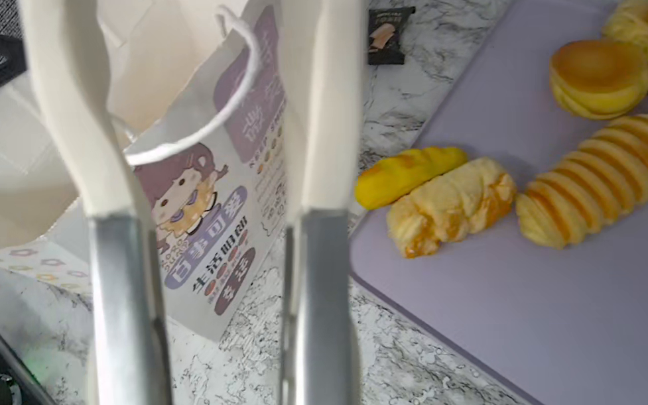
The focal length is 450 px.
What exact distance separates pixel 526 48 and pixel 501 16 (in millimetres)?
47

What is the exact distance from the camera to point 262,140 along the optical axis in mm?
333

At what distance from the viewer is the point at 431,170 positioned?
1.429 ft

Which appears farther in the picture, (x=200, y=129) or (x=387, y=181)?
(x=387, y=181)

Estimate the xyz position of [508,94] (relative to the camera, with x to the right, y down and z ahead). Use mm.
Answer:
(185, -105, 521)

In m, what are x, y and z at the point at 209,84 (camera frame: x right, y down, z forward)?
(-0.065, -0.061, 0.242)

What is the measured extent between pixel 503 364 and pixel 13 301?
53.8 cm

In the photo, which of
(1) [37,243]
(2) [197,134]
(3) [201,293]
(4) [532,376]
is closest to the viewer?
(1) [37,243]

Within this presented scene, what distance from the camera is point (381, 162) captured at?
42.8 cm

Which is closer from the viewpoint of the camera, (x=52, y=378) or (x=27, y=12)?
(x=27, y=12)

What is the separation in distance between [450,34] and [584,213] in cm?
24.8

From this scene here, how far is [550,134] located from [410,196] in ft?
0.55

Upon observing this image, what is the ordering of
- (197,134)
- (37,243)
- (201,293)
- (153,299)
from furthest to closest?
(201,293), (197,134), (37,243), (153,299)

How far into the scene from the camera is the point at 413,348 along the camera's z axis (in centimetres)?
43.2

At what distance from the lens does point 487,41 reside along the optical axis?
21.53 inches

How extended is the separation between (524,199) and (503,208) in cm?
1.8

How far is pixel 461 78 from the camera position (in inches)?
20.97

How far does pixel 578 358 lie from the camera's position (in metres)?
0.42

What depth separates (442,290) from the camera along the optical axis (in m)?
0.45

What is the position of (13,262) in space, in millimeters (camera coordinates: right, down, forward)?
(-177, 32, 223)

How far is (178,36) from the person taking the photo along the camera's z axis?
0.34 metres

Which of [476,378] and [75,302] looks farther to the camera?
[75,302]

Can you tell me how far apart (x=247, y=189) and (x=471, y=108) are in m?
0.29
